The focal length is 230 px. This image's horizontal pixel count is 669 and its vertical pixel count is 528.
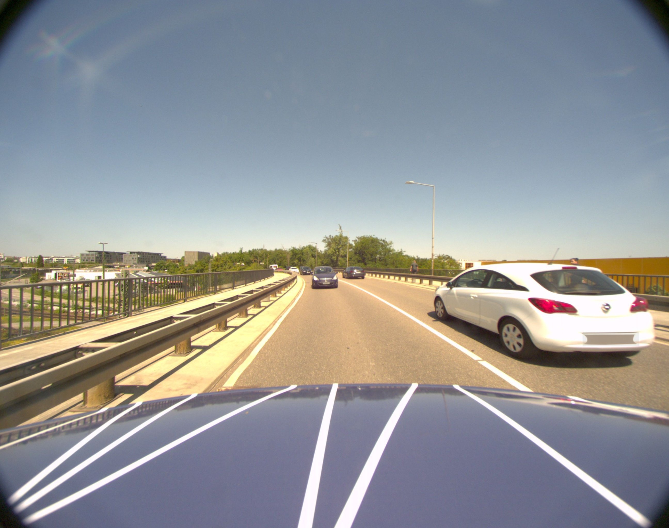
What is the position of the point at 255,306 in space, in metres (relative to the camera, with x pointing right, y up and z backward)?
(-2.20, -1.08, -6.42)

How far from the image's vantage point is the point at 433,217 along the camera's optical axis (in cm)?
2071

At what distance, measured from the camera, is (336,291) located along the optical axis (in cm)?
1436

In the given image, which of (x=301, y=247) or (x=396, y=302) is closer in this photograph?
(x=396, y=302)

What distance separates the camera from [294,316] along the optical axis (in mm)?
7564

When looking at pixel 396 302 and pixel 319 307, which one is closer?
pixel 319 307

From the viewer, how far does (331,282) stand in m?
14.9

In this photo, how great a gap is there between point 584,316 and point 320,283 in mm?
12801

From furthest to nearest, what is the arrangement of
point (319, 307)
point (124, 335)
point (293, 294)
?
point (293, 294), point (319, 307), point (124, 335)

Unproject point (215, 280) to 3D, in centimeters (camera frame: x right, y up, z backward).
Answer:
(-541, -63, -1055)

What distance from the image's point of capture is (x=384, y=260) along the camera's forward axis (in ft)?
170

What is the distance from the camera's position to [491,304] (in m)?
4.12

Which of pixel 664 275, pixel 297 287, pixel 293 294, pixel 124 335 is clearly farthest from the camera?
pixel 664 275

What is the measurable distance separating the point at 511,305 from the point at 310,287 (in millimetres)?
15063

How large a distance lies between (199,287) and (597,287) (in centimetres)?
1071

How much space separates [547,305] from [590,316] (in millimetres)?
895

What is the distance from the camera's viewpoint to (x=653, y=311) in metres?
2.82

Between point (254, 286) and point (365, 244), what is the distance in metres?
36.0

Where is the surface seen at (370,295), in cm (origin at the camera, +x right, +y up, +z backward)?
(182, -153, -1239)

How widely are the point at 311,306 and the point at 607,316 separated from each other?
7961 mm

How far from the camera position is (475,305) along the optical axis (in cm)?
456

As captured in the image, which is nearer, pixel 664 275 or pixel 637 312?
pixel 637 312

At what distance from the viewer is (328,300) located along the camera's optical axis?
35.1ft
